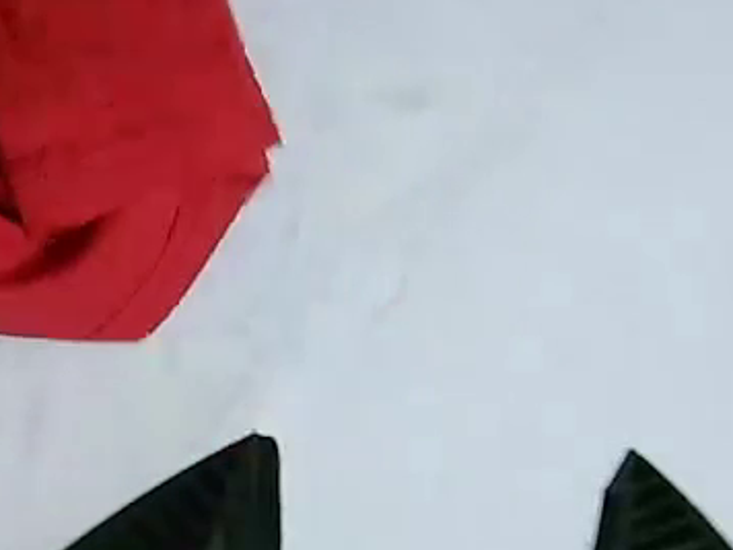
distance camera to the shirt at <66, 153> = 9.3 inches
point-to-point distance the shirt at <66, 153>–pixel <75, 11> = 1.5 inches
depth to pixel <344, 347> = 11.3 inches
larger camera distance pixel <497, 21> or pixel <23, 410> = Pixel <497, 21>
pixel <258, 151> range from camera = 10.6 inches
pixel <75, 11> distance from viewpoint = 9.5 inches
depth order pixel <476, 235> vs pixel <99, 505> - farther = Pixel <476, 235>
